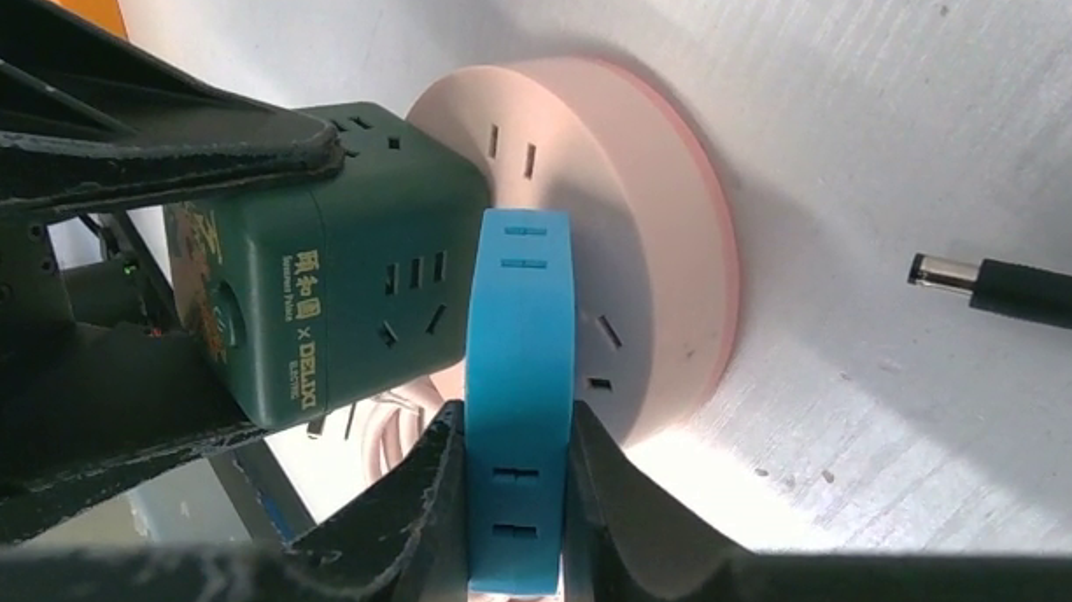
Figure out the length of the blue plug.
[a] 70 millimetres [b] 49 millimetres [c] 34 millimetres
[a] 70 millimetres

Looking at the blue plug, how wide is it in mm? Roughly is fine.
16 millimetres.

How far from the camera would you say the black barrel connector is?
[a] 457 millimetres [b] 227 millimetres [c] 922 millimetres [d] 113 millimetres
[d] 113 millimetres

